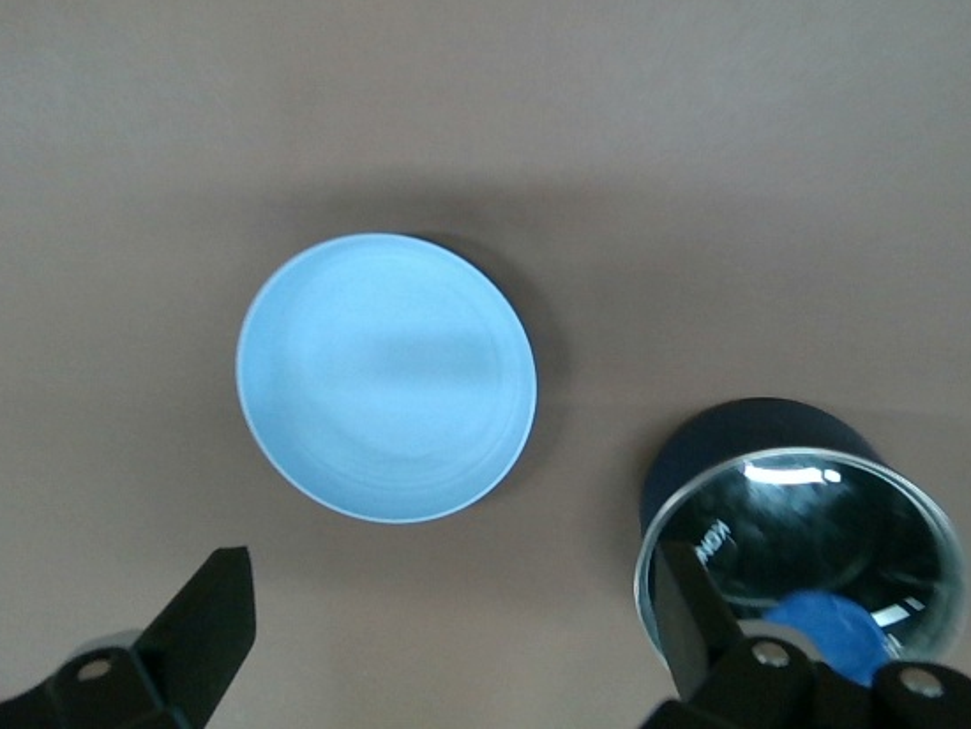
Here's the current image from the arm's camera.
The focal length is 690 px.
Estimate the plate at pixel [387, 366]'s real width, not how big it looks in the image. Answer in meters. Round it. 0.20 m
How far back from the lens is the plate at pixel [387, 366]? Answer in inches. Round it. 18 in
